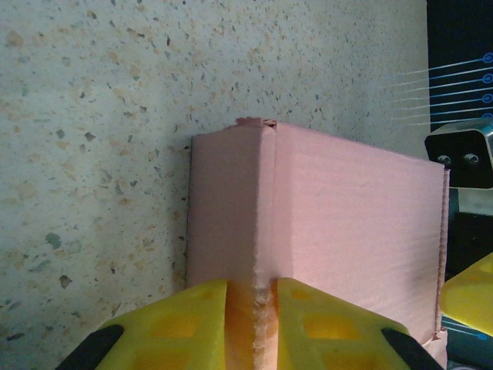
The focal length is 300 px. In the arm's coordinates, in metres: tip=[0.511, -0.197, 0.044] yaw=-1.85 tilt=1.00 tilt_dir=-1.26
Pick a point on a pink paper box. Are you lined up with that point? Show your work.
Pink paper box: at (334, 213)
Spot straight below the gripper: (190, 278)
Error right in the picture ≈ 0.032 m
Error up in the picture ≈ 0.024 m
Picture right, in the arm's axes = (cos(yaw), sin(yaw)) = (cos(-1.85), sin(-1.85)) = (-0.276, -0.961)
Picture up, in the arm's axes = (-sin(yaw), cos(yaw)) = (0.961, -0.276)
Move = error right * picture right + error up * picture up = 0.032 * (-0.276, -0.961) + 0.024 * (0.961, -0.276) = (0.014, -0.037) m
Goal = tip + move = (0.511, -0.197) + (0.014, -0.037) = (0.525, -0.234) m
Length of the move = sqrt(0.014^2 + (-0.037)^2) = 0.040 m
Lined up (within 0.02 m)? 0.040 >= 0.02, so no
